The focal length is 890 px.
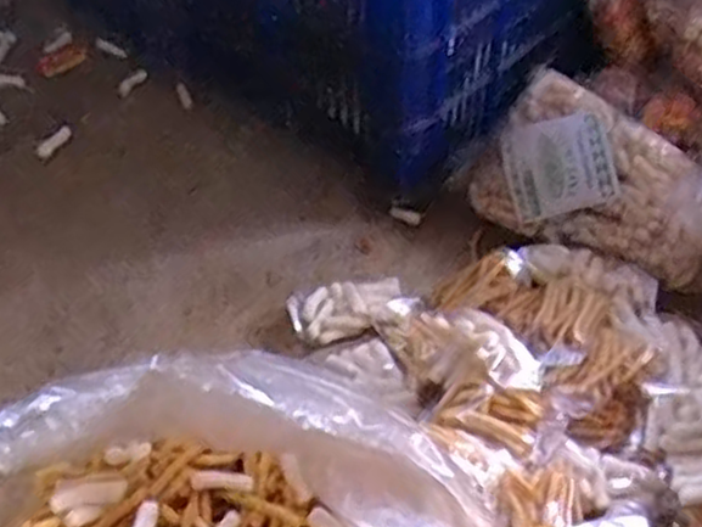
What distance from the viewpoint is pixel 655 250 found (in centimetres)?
81.0

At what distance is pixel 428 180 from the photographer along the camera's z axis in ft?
2.92

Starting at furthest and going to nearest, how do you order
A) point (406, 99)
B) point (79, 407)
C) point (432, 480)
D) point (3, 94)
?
point (3, 94) → point (406, 99) → point (79, 407) → point (432, 480)

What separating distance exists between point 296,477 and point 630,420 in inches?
11.17

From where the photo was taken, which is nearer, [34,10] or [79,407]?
[79,407]

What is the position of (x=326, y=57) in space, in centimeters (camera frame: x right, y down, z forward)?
(-2.1, -19.5, 84.8)

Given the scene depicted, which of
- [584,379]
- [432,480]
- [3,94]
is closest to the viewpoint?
[432,480]

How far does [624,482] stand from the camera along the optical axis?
666 millimetres

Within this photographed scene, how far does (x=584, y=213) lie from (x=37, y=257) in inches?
20.26

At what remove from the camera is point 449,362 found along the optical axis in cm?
75.7

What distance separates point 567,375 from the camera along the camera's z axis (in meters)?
0.71

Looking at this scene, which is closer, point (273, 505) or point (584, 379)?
point (273, 505)

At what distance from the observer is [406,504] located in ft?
1.85

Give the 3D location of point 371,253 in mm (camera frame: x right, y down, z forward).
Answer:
(23, -10, 903)

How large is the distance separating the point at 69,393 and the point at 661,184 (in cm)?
53.6

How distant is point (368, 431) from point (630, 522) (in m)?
0.24

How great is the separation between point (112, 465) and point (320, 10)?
425 millimetres

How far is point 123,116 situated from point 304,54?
0.26 meters

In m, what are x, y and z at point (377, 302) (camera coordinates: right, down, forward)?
(0.027, 0.035, 0.825)

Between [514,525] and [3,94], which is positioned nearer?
[514,525]

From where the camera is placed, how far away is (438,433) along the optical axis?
2.190 feet

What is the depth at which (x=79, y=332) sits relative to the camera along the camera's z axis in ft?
2.72

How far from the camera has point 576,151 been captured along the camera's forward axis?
0.84 meters
